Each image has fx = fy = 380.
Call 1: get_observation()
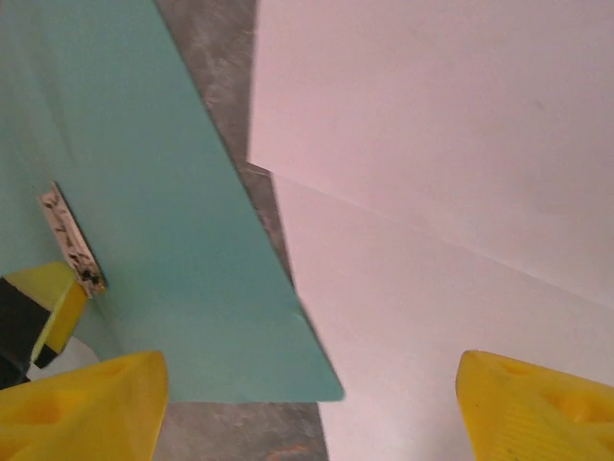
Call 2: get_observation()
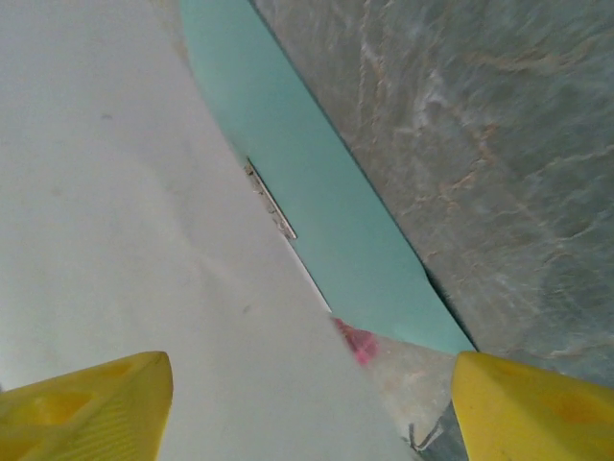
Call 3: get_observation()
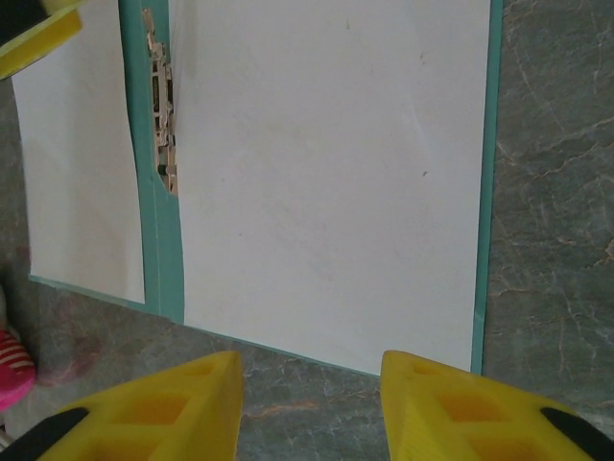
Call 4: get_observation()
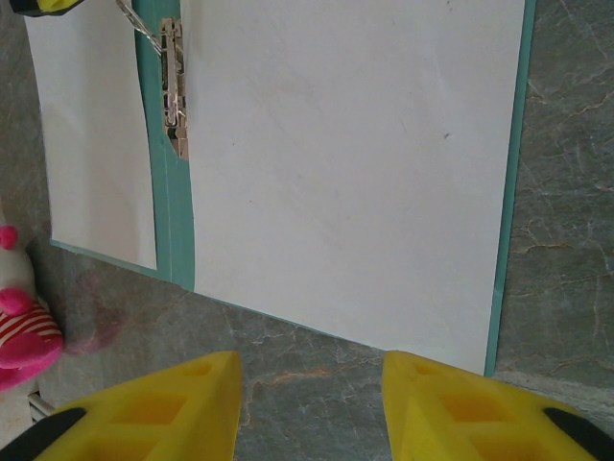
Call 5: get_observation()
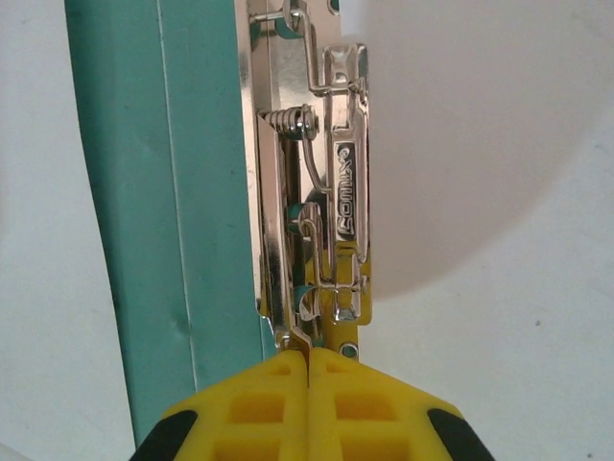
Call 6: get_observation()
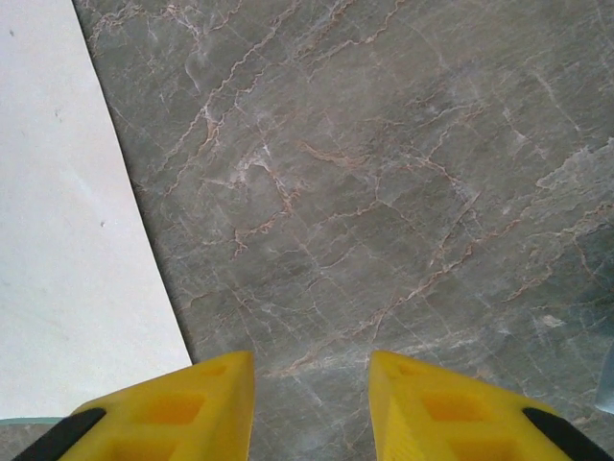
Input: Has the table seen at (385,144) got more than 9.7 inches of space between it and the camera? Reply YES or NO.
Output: NO
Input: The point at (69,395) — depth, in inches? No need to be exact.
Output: 9 inches
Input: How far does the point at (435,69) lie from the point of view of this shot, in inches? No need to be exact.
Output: 5 inches
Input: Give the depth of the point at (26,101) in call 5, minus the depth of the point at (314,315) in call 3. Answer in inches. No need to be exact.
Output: -6 inches
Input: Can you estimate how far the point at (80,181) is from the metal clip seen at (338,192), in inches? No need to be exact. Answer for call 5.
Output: 3 inches
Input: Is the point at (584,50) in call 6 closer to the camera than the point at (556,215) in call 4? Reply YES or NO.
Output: YES
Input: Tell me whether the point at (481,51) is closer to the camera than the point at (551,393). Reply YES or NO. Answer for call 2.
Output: NO
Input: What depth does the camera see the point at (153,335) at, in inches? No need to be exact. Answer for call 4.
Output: 14 inches
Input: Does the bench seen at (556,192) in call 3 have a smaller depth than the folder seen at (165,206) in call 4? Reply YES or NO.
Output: YES
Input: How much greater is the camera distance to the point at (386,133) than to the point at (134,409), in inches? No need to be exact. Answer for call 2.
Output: 3 inches
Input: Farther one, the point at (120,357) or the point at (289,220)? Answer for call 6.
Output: the point at (120,357)
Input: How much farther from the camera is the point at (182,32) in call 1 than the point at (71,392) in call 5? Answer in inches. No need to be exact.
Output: 2 inches
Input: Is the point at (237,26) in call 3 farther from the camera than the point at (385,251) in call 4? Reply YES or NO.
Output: YES
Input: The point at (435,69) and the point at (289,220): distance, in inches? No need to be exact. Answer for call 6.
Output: 3 inches
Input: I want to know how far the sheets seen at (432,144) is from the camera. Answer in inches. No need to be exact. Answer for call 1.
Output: 5 inches
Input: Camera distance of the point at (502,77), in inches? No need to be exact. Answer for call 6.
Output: 5 inches
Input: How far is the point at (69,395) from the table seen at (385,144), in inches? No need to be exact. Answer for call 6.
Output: 10 inches
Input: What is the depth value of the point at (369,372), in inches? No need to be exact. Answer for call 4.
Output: 9 inches
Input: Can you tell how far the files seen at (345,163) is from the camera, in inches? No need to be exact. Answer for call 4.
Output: 8 inches
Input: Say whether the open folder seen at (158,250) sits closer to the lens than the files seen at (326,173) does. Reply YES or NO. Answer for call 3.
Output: NO
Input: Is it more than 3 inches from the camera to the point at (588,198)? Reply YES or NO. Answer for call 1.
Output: YES
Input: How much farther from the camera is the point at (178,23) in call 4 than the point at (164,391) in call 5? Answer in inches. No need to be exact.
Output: 6 inches
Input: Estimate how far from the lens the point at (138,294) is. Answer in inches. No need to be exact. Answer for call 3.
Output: 13 inches
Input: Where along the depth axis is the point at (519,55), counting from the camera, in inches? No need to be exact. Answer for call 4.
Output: 6 inches
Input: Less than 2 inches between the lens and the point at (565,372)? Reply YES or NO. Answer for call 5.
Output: NO
